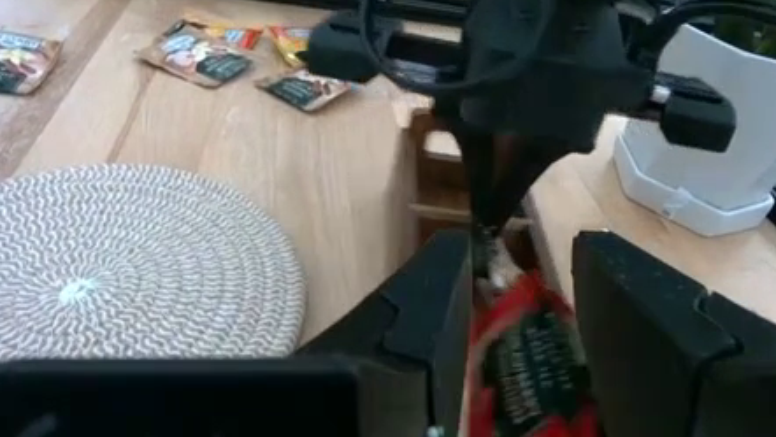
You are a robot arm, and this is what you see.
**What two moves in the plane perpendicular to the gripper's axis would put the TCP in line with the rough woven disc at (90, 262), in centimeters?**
To center the rough woven disc at (90, 262) on the tool axis, the gripper moves 19.1 cm to the left and 9.3 cm down.

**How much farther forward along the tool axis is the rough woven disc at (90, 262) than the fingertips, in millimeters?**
Still 137 mm.

